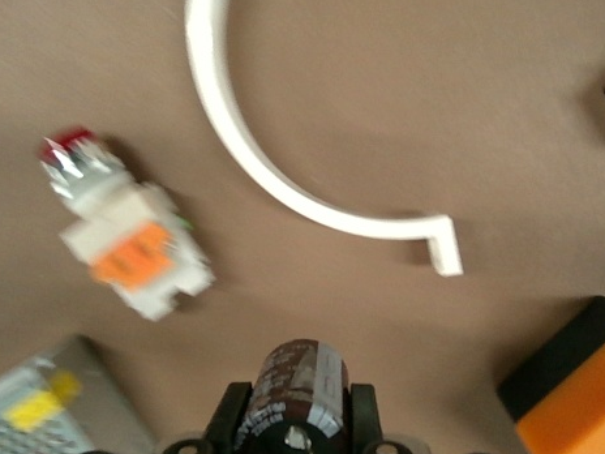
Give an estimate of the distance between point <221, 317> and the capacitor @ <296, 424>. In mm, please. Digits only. 120
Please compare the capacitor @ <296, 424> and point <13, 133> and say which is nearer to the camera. capacitor @ <296, 424>
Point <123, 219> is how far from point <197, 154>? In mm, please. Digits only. 44
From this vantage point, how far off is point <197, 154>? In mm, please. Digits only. 226
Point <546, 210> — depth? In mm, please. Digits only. 218
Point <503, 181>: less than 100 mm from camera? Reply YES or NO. NO
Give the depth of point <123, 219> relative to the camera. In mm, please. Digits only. 203
